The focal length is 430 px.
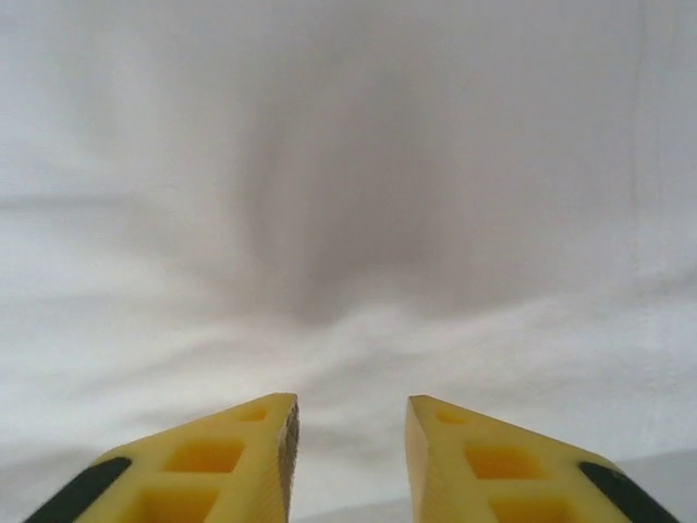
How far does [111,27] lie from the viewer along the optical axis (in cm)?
8.9

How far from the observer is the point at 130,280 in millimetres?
110

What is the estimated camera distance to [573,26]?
0.095 meters

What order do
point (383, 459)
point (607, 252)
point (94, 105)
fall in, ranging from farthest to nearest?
point (383, 459)
point (607, 252)
point (94, 105)

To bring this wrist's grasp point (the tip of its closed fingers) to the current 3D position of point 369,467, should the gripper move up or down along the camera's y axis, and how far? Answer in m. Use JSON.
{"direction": "down", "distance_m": 0.033}

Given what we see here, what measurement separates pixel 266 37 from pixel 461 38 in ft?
0.141

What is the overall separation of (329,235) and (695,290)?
10.7cm

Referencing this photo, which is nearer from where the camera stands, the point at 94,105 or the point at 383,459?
the point at 94,105

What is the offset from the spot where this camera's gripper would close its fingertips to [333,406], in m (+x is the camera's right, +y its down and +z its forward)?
(-0.005, 0.010, 0.035)

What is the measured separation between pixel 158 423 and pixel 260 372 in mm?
36

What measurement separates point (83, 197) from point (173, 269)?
27 mm

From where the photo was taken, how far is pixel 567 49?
3.80 inches

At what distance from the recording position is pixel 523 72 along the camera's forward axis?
9.8 cm

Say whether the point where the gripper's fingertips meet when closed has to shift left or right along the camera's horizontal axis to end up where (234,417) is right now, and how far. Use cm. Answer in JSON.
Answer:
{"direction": "left", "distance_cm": 2.2}

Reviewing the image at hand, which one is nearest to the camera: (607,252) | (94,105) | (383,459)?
(94,105)

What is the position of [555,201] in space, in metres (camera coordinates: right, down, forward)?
(0.054, -0.016, 0.109)

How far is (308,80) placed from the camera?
0.313 feet

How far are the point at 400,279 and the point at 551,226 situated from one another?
1.65 inches

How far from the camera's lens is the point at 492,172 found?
0.106m

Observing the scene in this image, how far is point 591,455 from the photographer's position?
6.7 cm

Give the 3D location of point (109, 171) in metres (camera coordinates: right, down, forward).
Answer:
(-0.056, -0.021, 0.100)

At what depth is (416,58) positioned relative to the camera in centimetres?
9.5

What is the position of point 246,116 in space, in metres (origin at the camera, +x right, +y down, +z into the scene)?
(-0.023, -0.033, 0.097)

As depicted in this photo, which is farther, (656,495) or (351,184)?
(656,495)

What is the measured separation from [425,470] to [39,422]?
0.371ft

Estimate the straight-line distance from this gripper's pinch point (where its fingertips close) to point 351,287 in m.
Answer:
0.034

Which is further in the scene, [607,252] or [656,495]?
[656,495]
